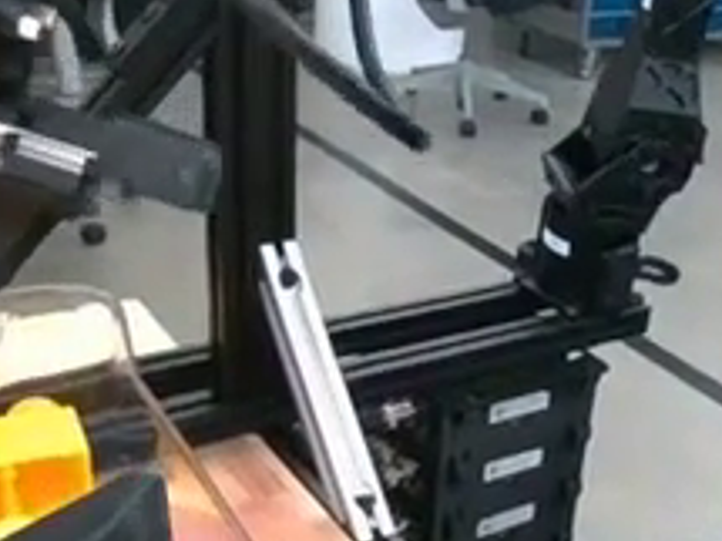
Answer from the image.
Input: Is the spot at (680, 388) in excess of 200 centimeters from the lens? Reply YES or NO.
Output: YES
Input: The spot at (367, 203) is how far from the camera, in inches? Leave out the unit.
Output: 135.5
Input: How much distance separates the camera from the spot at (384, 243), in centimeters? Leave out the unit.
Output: 311.5
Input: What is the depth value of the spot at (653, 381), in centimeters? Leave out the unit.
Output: 247.1
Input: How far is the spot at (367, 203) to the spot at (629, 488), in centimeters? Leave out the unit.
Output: 159.5
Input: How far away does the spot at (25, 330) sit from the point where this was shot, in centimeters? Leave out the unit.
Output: 49.6
